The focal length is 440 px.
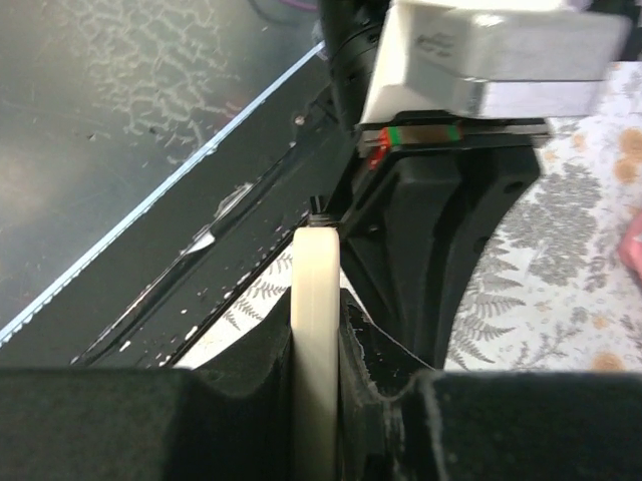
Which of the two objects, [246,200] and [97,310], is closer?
[97,310]

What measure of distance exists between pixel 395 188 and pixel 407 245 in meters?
0.03

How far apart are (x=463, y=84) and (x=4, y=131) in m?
0.49

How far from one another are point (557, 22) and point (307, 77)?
421 millimetres

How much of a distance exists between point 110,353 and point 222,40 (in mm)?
354

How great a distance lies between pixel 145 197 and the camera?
0.43 metres

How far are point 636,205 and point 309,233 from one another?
54.2 centimetres

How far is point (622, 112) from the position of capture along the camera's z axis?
0.54 metres

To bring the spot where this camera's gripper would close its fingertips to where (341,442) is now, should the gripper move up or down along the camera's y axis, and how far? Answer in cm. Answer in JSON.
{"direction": "down", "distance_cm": 2.6}

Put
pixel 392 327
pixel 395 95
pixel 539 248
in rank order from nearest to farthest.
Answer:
pixel 395 95, pixel 392 327, pixel 539 248

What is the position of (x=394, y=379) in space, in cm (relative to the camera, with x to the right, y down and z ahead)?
(1.3, 2.4, 7.4)

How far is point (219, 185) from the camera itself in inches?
17.51

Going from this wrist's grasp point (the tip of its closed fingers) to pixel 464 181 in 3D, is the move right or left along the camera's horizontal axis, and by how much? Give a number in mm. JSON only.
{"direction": "right", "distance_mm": 58}

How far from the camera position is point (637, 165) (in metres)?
0.52

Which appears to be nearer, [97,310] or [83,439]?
[83,439]

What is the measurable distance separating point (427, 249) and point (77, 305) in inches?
13.78

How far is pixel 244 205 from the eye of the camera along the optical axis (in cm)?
44.4

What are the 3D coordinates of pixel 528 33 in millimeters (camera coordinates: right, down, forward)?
(47, -47, 97)

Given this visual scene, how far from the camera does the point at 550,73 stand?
0.340 feet

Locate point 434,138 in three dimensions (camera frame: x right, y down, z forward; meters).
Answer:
(0.040, -0.036, 0.155)

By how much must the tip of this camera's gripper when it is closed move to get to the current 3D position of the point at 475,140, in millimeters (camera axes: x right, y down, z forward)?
(57, -56, 8)

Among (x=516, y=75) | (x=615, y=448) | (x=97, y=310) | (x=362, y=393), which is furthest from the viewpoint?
(x=97, y=310)

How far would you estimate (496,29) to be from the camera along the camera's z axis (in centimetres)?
9.6

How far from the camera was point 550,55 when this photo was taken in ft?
0.33

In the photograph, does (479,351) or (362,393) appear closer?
(362,393)

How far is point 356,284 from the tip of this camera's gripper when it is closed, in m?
0.09

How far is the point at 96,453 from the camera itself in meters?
0.03
